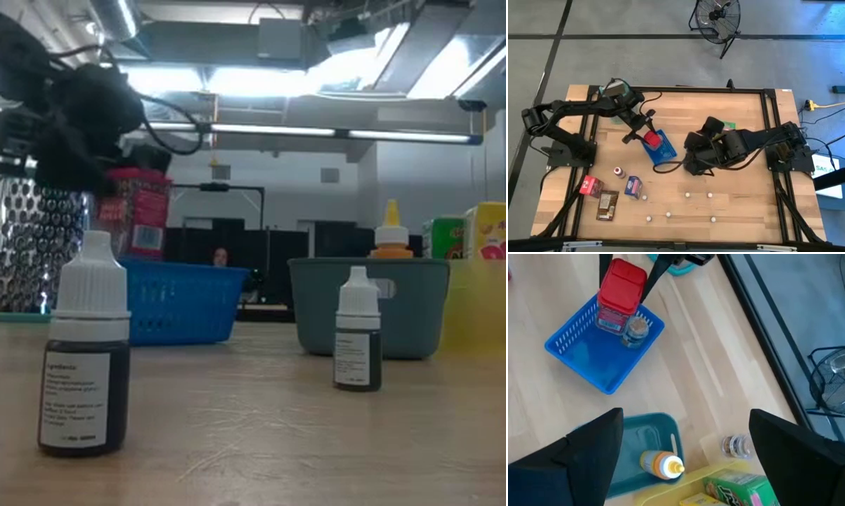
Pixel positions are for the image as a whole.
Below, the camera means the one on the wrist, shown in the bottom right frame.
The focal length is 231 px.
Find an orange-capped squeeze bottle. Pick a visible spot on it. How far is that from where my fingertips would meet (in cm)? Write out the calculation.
Where the fingertips would meet: at (689, 419), depth ≈ 10.9 cm
Orange-capped squeeze bottle: at (662, 465), depth ≈ 28.7 cm
Forward = object depth − fingertip depth = 28.7 − 10.9 = 17.8 cm
Right of the fingertips ≈ -1.7 cm
Down from the fingertips ≈ 8.8 cm
Distance = √(forward² + right² + down²) = √(17.8² + (-1.7)² + 8.8²) = 19.9 cm
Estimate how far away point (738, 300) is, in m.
0.537
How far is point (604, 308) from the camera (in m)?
0.281
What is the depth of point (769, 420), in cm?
9.0
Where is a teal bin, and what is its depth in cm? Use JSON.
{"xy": [633, 448], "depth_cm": 36.8}
